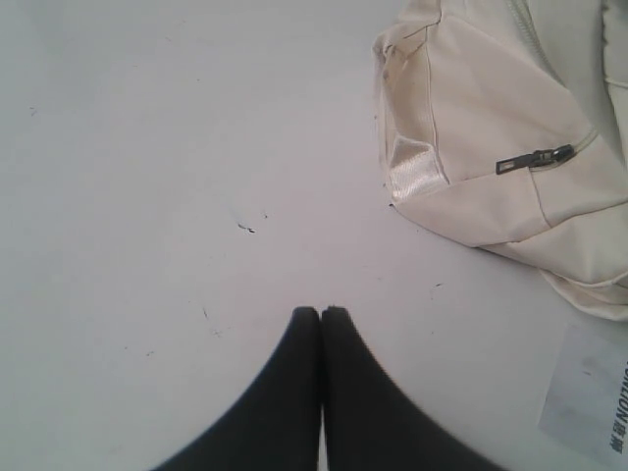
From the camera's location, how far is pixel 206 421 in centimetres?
23.7

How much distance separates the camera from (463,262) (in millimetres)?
302

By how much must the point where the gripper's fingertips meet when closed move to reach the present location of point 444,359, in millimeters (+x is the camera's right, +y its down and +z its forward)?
(68, 45, 136)

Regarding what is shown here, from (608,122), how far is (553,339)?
121 millimetres

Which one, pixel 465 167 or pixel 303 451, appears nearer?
pixel 303 451

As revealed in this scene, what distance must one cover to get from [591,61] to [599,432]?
0.167m

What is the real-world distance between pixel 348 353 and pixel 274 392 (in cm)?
1.8

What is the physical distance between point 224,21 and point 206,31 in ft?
0.107

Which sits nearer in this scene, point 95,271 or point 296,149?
point 95,271

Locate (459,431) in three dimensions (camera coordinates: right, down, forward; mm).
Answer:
(69, 102, 230)

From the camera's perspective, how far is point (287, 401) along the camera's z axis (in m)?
0.076

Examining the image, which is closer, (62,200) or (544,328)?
(544,328)

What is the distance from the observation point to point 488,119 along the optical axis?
32.3cm

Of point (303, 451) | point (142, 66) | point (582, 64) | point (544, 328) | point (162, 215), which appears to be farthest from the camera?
point (142, 66)

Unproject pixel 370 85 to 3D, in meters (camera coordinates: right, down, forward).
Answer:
(0.055, -0.122, 0.459)

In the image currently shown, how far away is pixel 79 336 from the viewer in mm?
273

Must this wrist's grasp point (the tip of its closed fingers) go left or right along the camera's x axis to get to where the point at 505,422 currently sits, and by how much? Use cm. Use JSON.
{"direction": "right", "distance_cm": 9.0}

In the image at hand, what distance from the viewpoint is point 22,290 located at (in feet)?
0.970

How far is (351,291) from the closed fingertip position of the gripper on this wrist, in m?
0.171

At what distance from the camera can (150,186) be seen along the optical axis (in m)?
0.364

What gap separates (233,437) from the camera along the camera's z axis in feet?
0.218

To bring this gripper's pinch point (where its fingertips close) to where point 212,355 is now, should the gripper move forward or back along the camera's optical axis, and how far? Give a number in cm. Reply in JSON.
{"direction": "forward", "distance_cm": 14.2}

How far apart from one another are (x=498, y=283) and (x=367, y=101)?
0.217m

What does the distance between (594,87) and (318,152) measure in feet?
0.724

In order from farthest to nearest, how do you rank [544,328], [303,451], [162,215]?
[162,215] → [544,328] → [303,451]

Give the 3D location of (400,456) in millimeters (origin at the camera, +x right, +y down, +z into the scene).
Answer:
(11, 30, 61)

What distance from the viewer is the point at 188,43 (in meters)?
0.533
